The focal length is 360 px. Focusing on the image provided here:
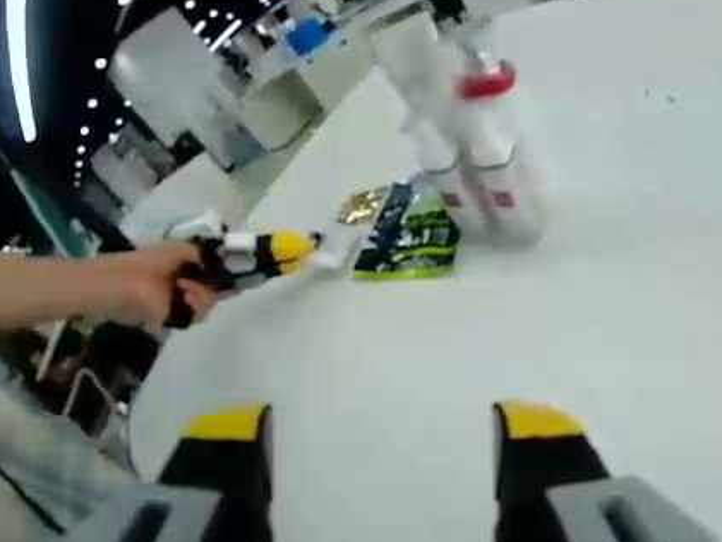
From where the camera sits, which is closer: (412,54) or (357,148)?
(412,54)

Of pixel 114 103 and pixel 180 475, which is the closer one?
pixel 180 475

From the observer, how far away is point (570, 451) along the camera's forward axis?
6.9cm

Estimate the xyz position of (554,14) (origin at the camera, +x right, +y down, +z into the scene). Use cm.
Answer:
(40.1, -53.4, 52.7)

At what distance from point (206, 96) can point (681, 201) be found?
15.457ft

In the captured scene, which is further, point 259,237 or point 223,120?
point 223,120

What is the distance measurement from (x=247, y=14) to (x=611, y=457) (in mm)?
5853

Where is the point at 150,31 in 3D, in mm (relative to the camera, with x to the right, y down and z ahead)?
(-2729, -2921, 3181)

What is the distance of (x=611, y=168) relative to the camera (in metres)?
0.249

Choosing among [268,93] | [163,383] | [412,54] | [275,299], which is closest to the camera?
[412,54]

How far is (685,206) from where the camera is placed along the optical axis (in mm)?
184

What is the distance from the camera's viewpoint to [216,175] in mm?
1969

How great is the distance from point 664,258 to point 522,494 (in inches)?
8.48

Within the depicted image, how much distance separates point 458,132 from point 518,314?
0.440 feet

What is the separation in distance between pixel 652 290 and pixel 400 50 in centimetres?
23.8

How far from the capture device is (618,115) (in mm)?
276

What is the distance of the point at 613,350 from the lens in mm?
175

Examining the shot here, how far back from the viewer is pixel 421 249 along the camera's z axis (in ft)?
1.076

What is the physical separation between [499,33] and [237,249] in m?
0.685

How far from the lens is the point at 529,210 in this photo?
239 millimetres

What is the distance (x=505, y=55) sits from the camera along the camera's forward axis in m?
0.509

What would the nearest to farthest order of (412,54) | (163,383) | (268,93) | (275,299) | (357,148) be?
(412,54)
(275,299)
(163,383)
(357,148)
(268,93)

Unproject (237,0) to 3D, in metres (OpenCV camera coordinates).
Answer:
(-1.911, -3.925, 3.963)
